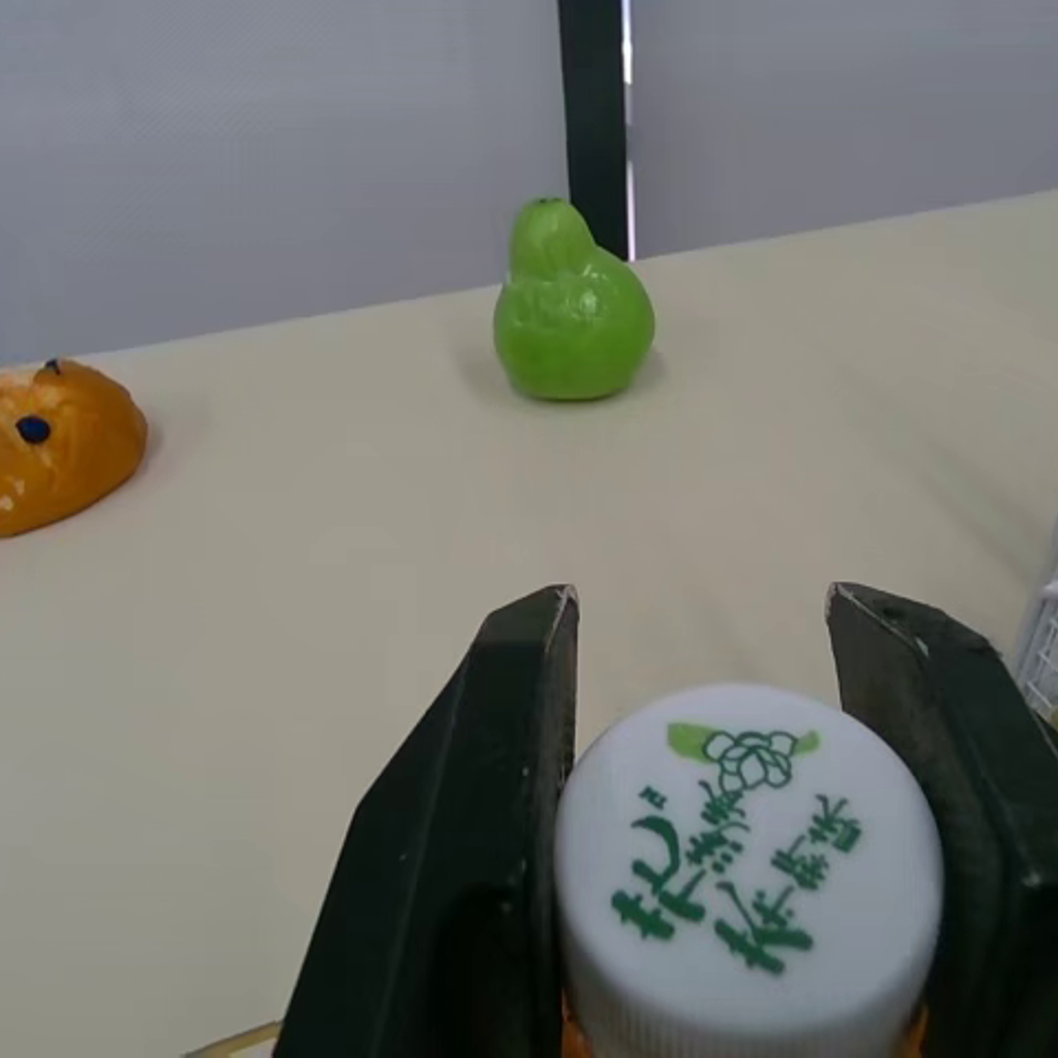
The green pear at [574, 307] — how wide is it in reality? 7 centimetres
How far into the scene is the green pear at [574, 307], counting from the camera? 38 centimetres
